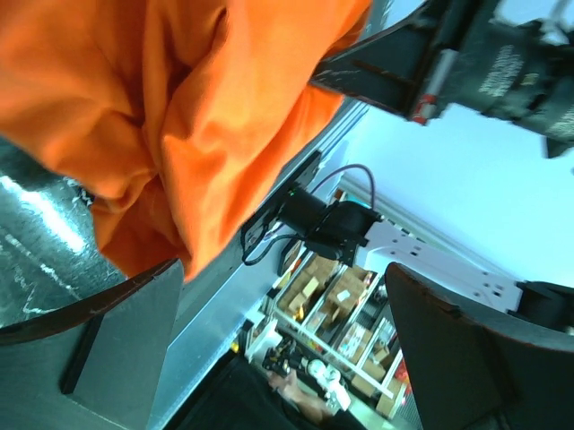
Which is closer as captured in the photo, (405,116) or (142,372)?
(142,372)

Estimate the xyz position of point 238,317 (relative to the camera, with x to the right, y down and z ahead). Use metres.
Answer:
(-0.115, 0.228, 0.801)

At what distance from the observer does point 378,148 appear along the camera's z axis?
30.99 inches

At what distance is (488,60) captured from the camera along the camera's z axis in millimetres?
227

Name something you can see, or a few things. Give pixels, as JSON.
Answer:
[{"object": "orange t-shirt", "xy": [179, 107]}]

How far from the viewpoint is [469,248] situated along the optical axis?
2.660ft

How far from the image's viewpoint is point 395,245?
463mm

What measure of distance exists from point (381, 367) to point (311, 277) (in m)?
1.133

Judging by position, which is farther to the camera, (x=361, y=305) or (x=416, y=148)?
(x=361, y=305)

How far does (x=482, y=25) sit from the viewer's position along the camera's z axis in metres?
0.213

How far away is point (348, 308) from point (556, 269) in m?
3.047

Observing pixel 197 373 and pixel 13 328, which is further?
pixel 197 373

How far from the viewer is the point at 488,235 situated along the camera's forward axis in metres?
0.757

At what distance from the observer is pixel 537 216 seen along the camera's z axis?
66.0cm

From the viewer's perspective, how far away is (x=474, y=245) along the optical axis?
31.29 inches

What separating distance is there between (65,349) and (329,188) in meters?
0.799

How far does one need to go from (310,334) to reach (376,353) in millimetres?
690

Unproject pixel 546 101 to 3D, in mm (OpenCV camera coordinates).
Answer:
(171, -78, 229)
